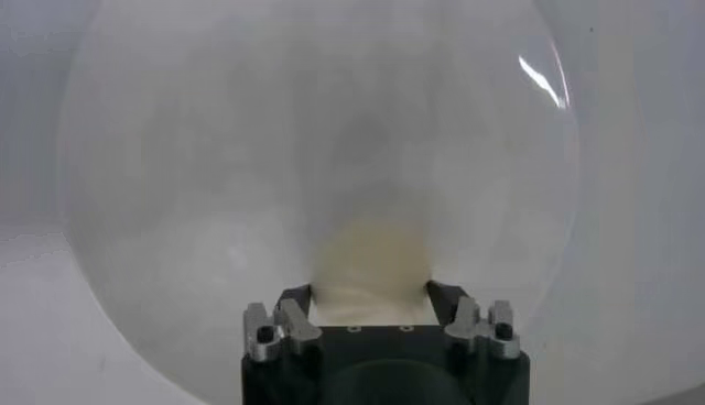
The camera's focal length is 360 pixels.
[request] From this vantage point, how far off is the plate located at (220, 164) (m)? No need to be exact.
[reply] 0.21m
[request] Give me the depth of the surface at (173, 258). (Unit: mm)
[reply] 214mm
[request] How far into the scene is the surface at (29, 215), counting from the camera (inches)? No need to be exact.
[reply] 8in
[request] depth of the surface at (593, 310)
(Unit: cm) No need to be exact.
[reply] 31cm
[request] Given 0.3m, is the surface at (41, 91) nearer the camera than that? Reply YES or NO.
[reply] YES
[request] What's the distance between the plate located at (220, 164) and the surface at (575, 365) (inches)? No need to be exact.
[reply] 13in
